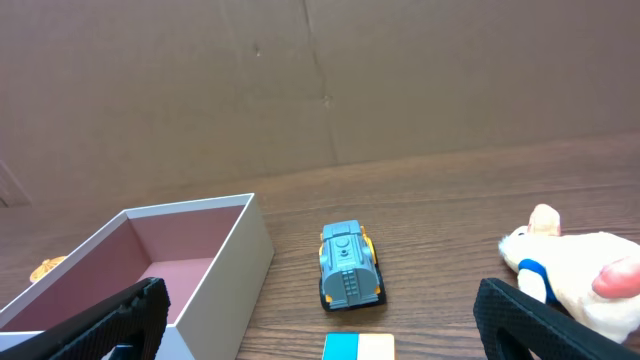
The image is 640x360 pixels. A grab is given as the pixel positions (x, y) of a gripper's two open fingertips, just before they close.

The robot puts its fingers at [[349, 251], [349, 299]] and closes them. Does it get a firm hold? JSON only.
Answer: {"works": false, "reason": "finger_hits_object"}

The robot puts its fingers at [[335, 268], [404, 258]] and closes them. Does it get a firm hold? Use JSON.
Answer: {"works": false, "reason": "finger_hits_object"}

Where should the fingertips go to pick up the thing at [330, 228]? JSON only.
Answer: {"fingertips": [[313, 269], [382, 257]]}

